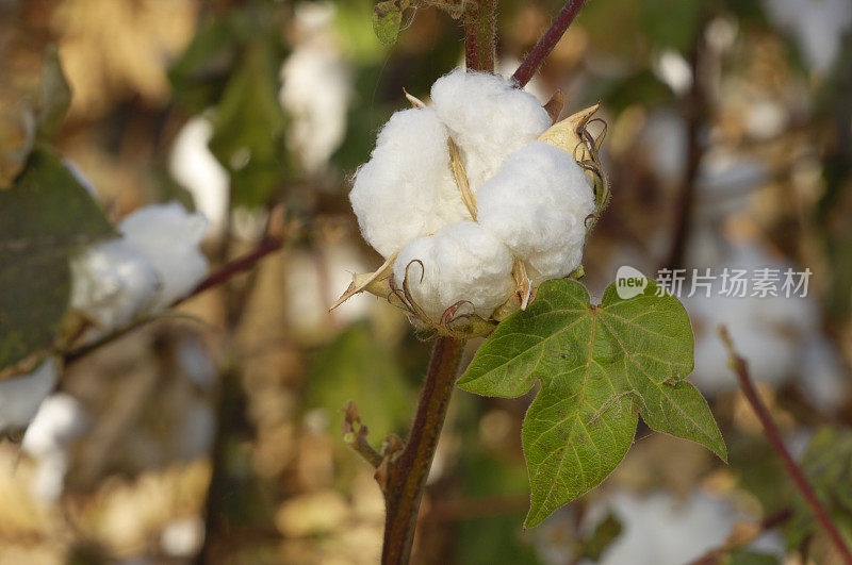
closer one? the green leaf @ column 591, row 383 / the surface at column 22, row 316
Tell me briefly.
The closer one is the green leaf @ column 591, row 383.
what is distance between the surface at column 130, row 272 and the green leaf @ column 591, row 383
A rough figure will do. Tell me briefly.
It comes to 20 cm.
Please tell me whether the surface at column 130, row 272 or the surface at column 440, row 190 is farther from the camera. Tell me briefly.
The surface at column 130, row 272 is the farther one.
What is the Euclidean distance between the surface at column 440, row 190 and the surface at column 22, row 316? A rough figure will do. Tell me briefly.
Estimated: 18 cm.
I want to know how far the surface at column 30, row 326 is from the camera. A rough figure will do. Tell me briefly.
It's roughly 48 cm from the lens.
